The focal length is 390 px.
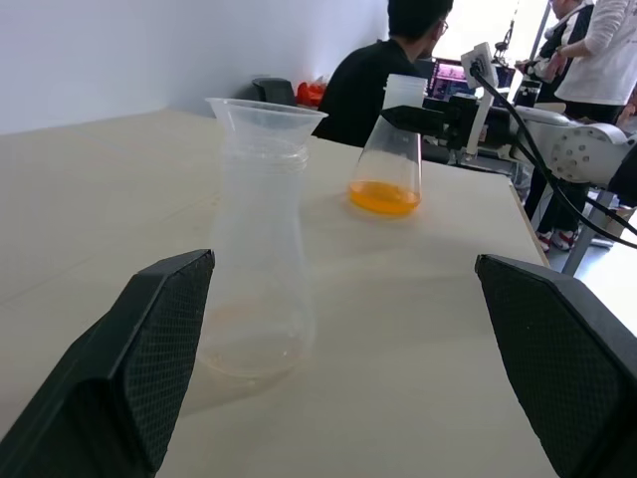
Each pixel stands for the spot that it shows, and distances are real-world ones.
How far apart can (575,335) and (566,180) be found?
375 millimetres

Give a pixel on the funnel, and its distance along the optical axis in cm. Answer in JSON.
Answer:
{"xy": [266, 114], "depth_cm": 16.9}

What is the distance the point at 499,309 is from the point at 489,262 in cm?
1.2

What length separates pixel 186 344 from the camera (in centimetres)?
8.0

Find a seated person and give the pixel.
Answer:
[373, 70]

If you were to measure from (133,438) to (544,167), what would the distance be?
1.354 ft

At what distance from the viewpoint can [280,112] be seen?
17.4 cm

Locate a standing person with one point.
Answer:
(607, 51)

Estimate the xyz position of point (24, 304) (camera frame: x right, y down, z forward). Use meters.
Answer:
(-0.196, 0.043, 0.257)

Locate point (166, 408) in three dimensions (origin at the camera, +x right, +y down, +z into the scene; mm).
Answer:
(-27, 30, 70)

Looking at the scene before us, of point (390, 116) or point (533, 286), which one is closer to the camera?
point (533, 286)

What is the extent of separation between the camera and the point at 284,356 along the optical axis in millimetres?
240

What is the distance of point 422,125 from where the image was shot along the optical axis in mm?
404

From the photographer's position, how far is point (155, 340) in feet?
0.22

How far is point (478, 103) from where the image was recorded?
0.39 m

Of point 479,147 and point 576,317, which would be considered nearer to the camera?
point 576,317

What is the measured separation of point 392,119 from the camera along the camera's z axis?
0.41 meters

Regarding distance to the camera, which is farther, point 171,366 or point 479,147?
point 479,147

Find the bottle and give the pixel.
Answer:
(254,300)

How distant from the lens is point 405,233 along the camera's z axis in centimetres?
45.3

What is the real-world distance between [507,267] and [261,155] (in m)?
0.12
